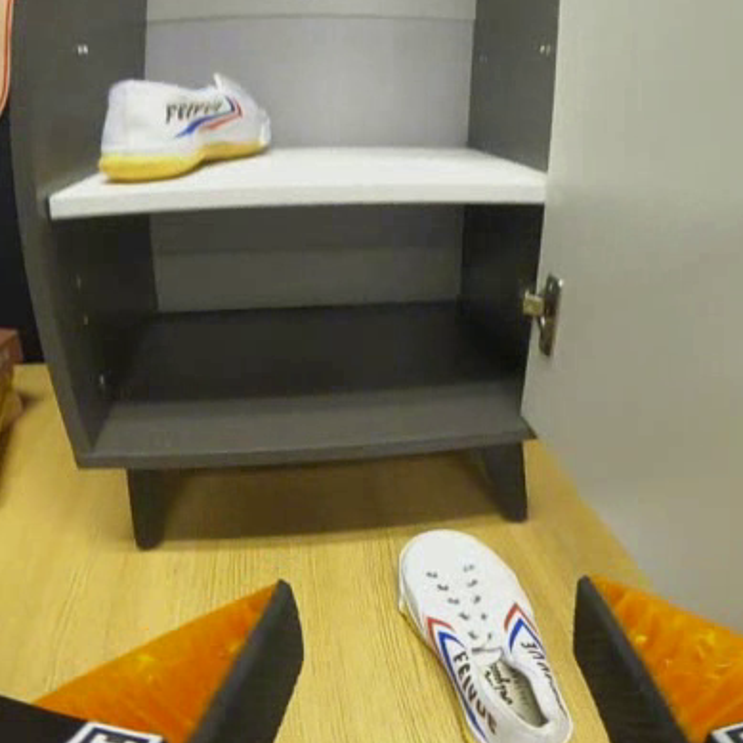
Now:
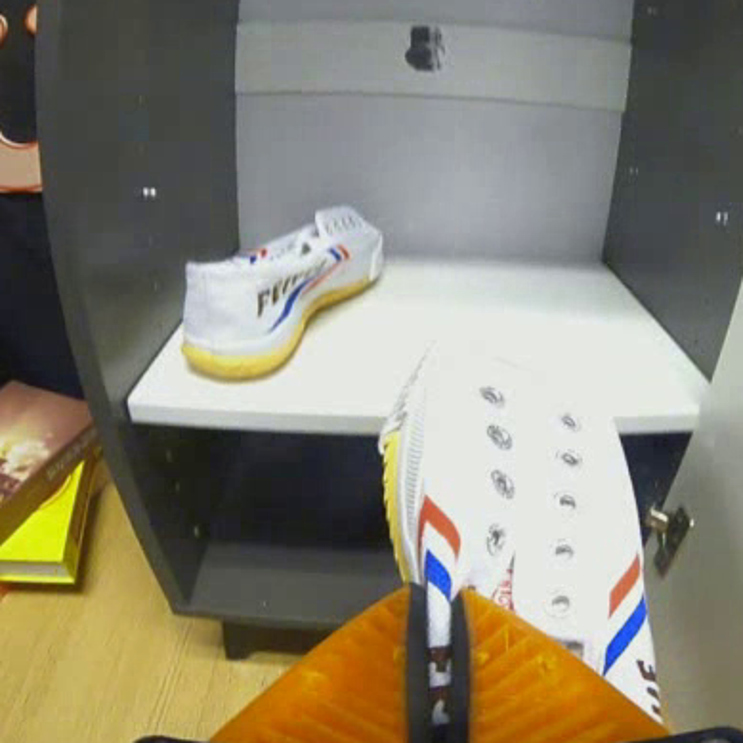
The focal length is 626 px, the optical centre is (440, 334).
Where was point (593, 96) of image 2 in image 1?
[447, 10]
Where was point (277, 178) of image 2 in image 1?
hidden
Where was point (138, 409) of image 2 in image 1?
[59, 205]
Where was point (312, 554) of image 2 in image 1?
[216, 404]
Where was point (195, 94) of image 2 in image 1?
[115, 6]
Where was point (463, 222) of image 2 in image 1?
[339, 127]
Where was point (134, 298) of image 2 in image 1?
[63, 132]
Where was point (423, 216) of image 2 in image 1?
[306, 113]
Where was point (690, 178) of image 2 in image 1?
[526, 45]
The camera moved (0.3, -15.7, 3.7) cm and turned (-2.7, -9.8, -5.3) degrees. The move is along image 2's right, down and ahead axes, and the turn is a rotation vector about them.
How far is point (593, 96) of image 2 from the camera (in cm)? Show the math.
Match in image 1: (447, 10)
Lens distortion: too large to triangulate
Depth ≈ 50.2 cm
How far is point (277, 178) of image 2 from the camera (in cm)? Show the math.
Match in image 1: hidden, so can't triangulate
Depth ≈ 52.5 cm
